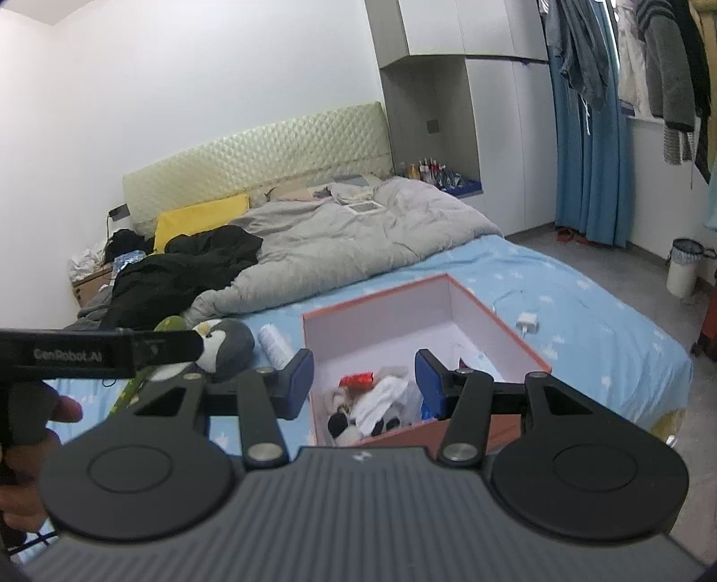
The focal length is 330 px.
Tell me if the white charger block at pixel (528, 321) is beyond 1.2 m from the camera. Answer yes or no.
No.
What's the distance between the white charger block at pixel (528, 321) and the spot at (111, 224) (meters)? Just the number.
2.52
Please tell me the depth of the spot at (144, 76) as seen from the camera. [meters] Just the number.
1.58
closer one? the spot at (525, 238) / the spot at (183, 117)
spot at (183, 117)
